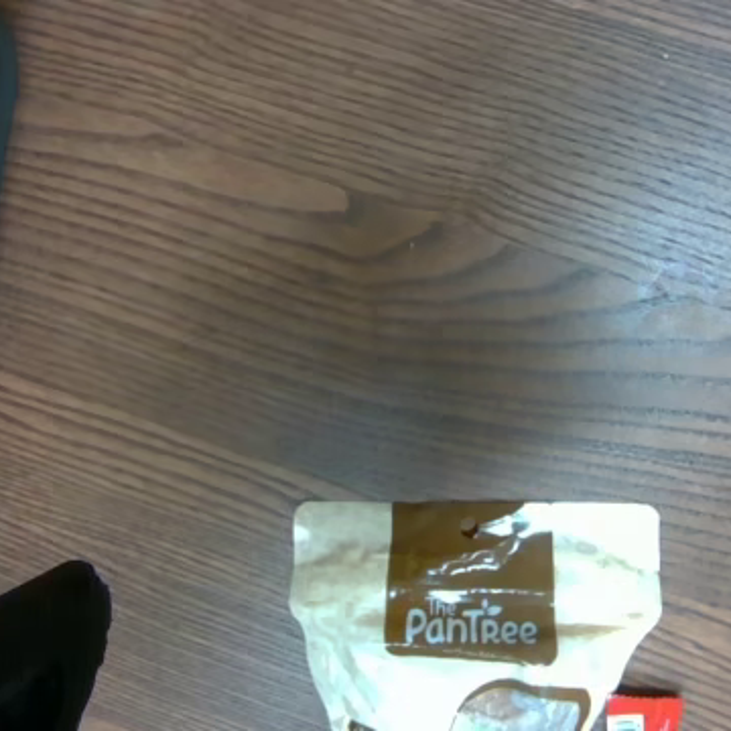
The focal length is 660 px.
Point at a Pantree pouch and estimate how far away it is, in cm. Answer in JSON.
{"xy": [476, 606], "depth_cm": 27.2}
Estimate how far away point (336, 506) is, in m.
0.292
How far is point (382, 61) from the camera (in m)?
0.257
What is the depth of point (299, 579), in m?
0.301
